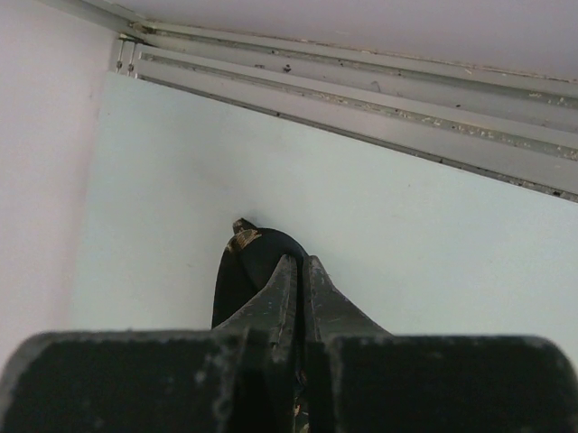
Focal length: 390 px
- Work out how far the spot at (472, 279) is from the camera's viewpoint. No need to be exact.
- 11 inches
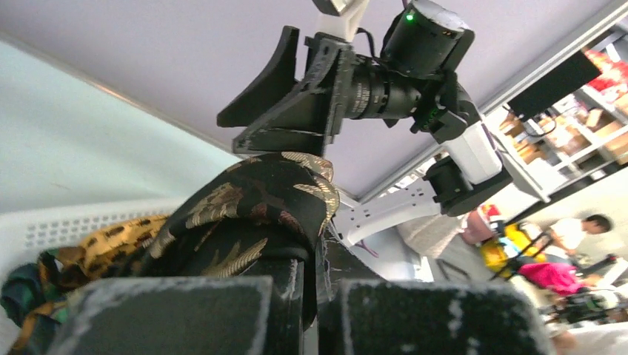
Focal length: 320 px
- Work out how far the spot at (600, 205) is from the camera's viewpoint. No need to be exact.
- 123 inches
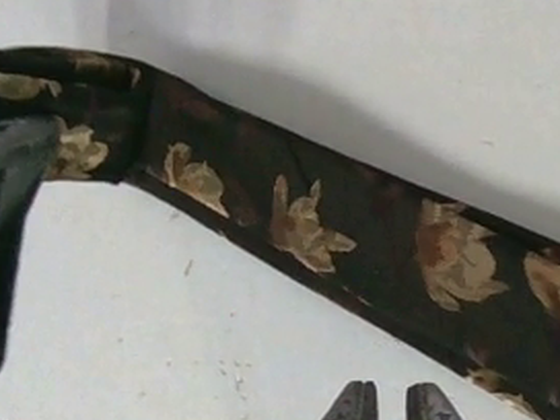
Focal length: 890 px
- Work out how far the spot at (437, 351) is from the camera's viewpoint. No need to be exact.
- 9 inches
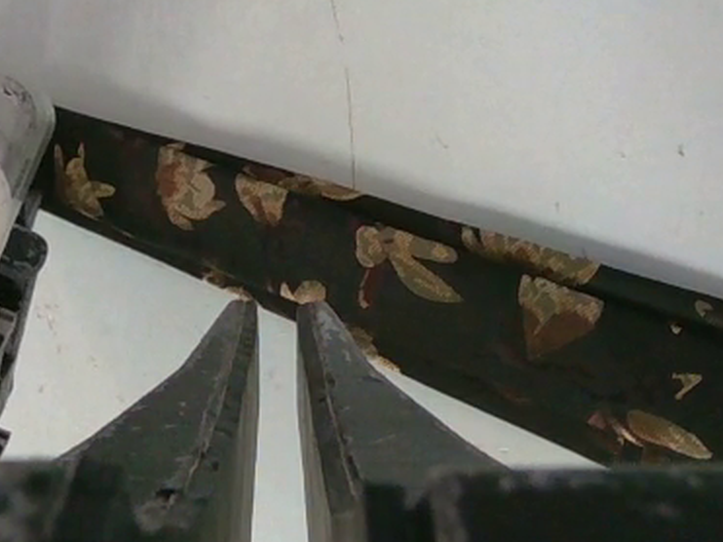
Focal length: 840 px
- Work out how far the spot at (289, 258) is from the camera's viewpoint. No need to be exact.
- 10 inches
